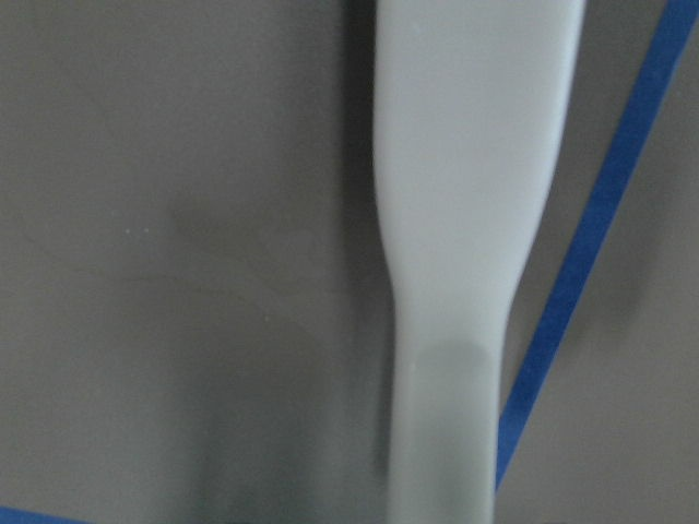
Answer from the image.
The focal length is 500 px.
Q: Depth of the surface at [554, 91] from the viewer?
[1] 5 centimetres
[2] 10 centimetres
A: [2]
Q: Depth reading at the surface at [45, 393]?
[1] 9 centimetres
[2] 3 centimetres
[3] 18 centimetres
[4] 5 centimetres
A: [3]
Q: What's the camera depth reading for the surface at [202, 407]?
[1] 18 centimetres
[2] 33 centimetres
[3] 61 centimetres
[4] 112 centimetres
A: [1]
